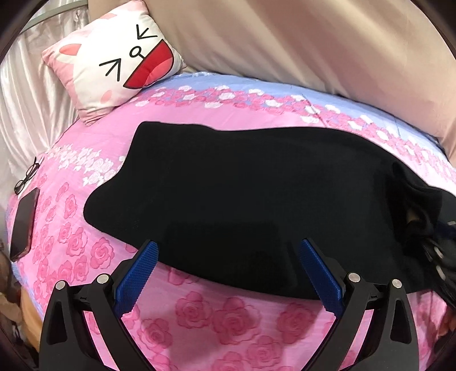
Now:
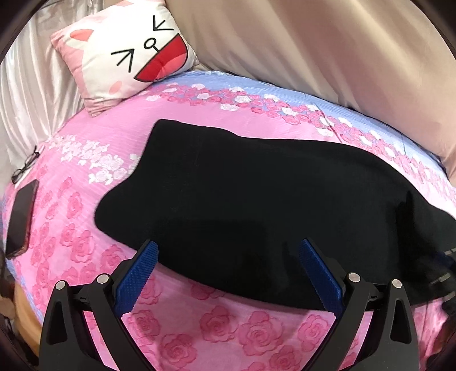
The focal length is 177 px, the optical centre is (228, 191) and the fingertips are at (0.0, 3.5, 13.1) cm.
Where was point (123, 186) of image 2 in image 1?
[109, 184]
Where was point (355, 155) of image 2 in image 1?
[342, 139]
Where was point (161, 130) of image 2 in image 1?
[143, 131]
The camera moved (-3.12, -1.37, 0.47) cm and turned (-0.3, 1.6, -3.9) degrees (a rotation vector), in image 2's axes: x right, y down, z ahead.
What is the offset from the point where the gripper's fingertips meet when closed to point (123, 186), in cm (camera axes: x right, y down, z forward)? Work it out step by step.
Match in image 1: (109, 184)
Lens distortion: too large to triangulate
Depth ≈ 16.9 cm
Right of the camera ≈ -11.6 cm
Down from the camera ≈ -0.6 cm
From the fingertips = (right, down, depth) - fingertips = (-11.6, -0.6, 16.9) - (0.0, 3.5, 13.1) = (-11.6, -4.1, 3.8) cm
If I closed now, would that point be between the fingertips? no
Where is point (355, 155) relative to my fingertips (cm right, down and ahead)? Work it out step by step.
Match in image 1: (342, 139)
Lens distortion: too large to triangulate
Depth ≈ 21.3 cm
Right of the camera ≈ 19.2 cm
Down from the camera ≈ -5.5 cm
From the fingertips = (right, down, depth) - fingertips = (19.2, -5.5, 21.3) - (0.0, 3.5, 13.1) = (19.2, -9.0, 8.2) cm
If I closed now, would that point be between the fingertips? no
